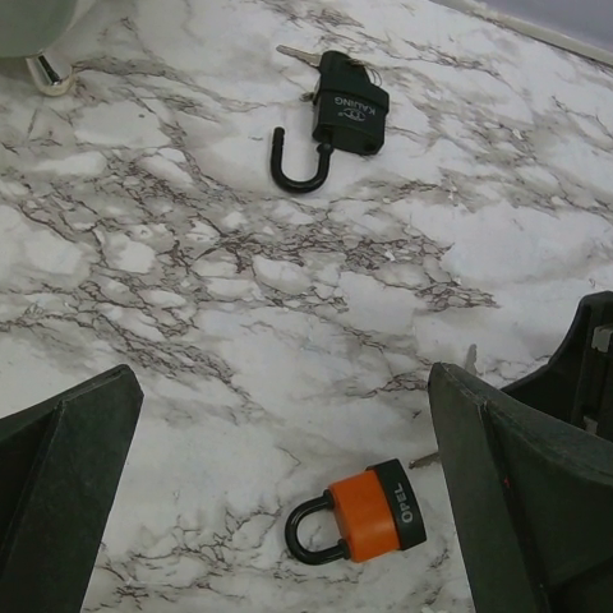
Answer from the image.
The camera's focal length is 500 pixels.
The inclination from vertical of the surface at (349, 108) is 85°.
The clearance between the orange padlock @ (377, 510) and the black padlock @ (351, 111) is 184 mm.
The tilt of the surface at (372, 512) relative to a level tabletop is 11°.
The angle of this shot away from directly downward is 29°.
